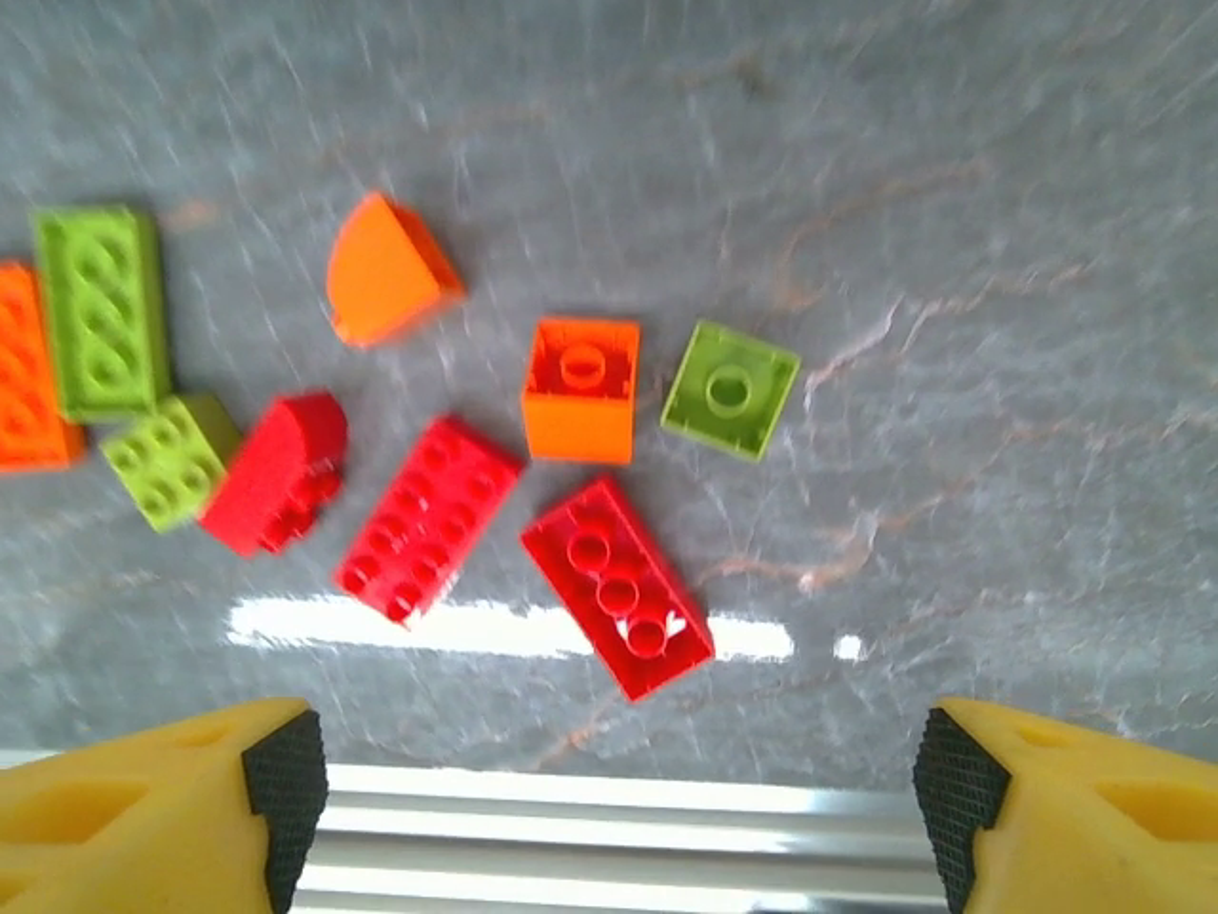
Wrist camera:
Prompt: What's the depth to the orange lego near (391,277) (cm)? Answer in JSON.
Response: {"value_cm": 20.7}

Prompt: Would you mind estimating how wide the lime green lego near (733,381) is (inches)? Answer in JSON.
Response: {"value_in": 1.3}

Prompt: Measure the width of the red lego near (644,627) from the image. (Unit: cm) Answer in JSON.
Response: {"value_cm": 3.3}

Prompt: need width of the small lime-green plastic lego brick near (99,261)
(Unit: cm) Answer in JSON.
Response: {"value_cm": 3.4}

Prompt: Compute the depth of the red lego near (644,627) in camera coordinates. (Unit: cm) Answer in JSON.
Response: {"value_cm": 23.3}

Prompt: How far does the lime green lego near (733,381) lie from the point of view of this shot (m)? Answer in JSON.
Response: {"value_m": 0.219}

